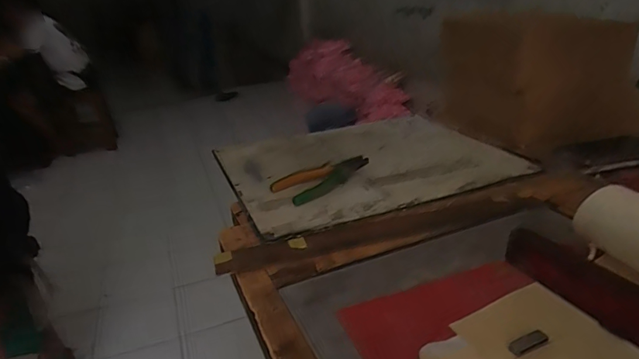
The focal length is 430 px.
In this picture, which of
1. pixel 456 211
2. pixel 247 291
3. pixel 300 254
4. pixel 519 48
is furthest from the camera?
pixel 519 48

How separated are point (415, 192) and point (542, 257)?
0.912 ft

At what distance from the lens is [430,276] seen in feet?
1.517

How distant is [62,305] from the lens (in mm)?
1695

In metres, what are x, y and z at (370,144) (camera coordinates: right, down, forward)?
(0.096, -0.066, 0.802)

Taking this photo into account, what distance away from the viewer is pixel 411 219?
58.2cm

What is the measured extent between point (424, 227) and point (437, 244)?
0.133ft

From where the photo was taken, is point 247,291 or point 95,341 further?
point 95,341

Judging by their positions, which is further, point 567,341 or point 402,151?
point 402,151

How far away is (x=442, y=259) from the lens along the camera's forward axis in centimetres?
49.2

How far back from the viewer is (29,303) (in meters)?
1.086

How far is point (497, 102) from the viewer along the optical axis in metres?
0.820

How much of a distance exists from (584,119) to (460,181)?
16.21 inches

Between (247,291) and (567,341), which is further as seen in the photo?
(247,291)

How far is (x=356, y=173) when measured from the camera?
687 mm

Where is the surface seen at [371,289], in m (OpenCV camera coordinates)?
(0.054, 0.115, 0.445)

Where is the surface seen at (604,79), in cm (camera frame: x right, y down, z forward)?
(56.4, -19.7, 84.3)

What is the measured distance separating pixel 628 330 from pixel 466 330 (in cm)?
12.5

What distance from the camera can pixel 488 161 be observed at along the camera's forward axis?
2.406ft

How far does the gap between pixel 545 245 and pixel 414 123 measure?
0.592 m

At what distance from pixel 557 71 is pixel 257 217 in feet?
2.046

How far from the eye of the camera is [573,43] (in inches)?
30.45

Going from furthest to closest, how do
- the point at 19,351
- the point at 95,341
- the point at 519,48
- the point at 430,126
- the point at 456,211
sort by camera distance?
1. the point at 95,341
2. the point at 19,351
3. the point at 430,126
4. the point at 519,48
5. the point at 456,211
